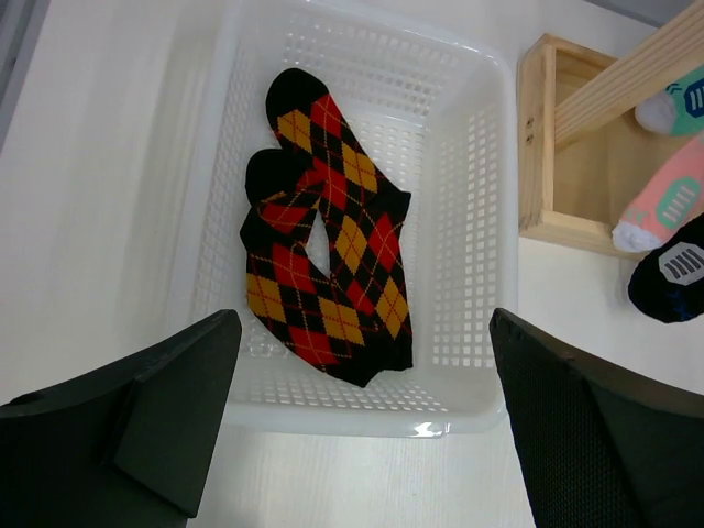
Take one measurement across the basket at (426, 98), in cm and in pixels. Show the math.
True size ≈ 26.7 cm
Edge pixels: (183, 210), (516, 227)
Size in the image = √((516 − 183)² + (227 − 210)²) = 333 px
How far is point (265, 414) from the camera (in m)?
0.287
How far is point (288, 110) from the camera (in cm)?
42.6
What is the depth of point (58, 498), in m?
0.067
